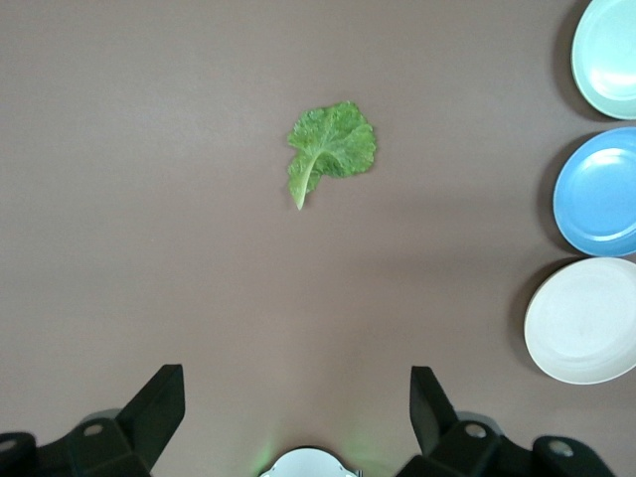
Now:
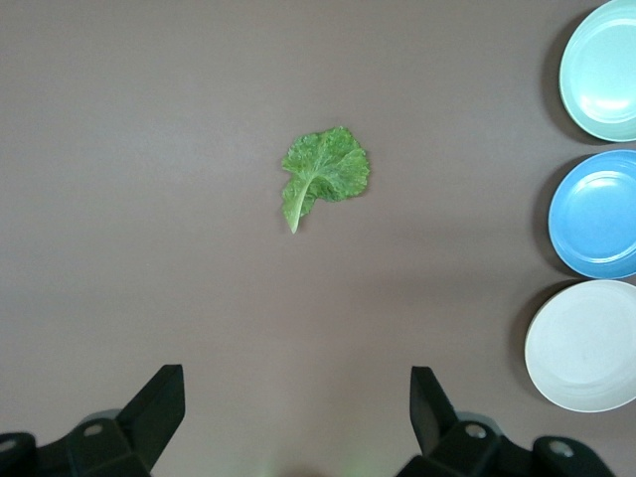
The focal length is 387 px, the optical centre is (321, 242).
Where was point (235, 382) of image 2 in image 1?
[240, 355]
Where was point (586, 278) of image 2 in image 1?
[587, 256]
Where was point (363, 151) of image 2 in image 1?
[370, 127]
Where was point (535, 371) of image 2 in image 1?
[533, 345]
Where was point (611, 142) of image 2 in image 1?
[620, 119]
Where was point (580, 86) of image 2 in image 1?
[592, 61]
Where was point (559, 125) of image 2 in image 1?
[569, 102]
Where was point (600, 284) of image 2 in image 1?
[600, 262]
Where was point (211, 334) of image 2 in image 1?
[216, 309]
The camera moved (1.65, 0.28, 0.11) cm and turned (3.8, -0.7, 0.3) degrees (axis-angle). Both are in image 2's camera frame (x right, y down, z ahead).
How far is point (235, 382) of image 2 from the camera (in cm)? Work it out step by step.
Match in image 1: (240, 355)
Lens distortion: small
Corrected for the turn = (240, 355) rotated by (-3.8, 0.7, -0.3) degrees = (244, 384)
Shift in x = 244 - 235 = 9 px, too small to triangulate
Estimated depth ≈ 65.7 cm
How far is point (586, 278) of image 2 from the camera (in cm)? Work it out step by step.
Match in image 1: (587, 256)
Lens distortion: small
Corrected for the turn = (587, 256) rotated by (-3.8, 0.7, -0.3) degrees = (595, 281)
Shift in x = 595 - 586 = 9 px, too small to triangulate
Estimated depth ≈ 62.0 cm
